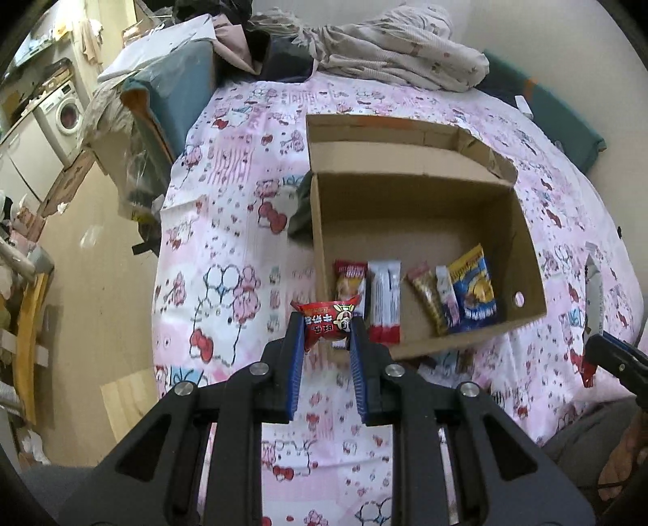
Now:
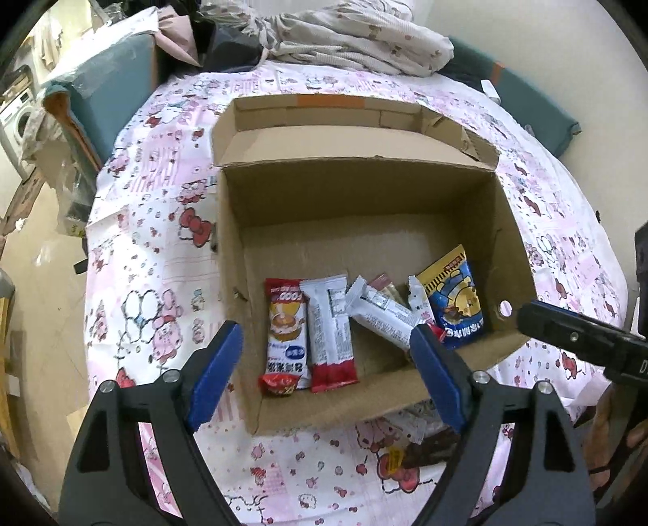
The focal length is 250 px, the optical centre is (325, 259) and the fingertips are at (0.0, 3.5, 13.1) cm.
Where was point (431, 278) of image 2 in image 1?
[456, 269]
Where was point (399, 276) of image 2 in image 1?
[434, 266]
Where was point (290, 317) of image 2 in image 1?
[353, 289]
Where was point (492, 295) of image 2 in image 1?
[508, 289]
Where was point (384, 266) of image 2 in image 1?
[423, 257]
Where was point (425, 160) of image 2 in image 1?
[460, 177]
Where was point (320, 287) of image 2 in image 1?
[382, 268]
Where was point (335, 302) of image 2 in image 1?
[392, 280]
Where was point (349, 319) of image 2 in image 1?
[400, 294]
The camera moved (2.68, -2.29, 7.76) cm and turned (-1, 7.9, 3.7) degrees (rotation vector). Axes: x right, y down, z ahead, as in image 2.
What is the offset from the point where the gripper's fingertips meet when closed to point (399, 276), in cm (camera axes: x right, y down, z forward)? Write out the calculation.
In image 1: (434, 266)
Lens distortion: too large to triangulate
Depth by eye ≈ 27.0 cm
Right of the camera ≈ 8.3 cm
Down from the camera ≈ 2.0 cm
From the fingertips = (right, down, depth) - fingertips = (8.3, 2.0, 27.0) - (0.0, 3.5, 13.1) = (8.3, -1.5, 13.9) cm
Would closing now pinch that exact spot? no
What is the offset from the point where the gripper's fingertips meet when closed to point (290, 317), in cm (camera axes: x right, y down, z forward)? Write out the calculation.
In image 1: (353, 289)
Lens distortion: small
Without the rotation = (353, 289) rotated by (1, -7.9, -3.7) degrees = (320, 284)
Disparity in y = 284 - 317 = -33 px
Pixels from centre = 284 - 259 = 25 px
Depth = (focal length * move down - pixels from centre * move ahead) / disparity = (250 * (-2.29) - 25 * 7.76) / (-33) = (-572.5 - 194) / (-33) = -766.5 / (-33) = 23.2 cm
Right of the camera ≈ -3.4 cm
Down from the camera ≈ 5.5 cm
From the fingertips = (right, down, depth) - fingertips = (-3.4, 5.5, 23.2) - (0.0, 3.5, 13.1) = (-3.4, 2.0, 10.1) cm
Would closing now pinch that exact spot? no
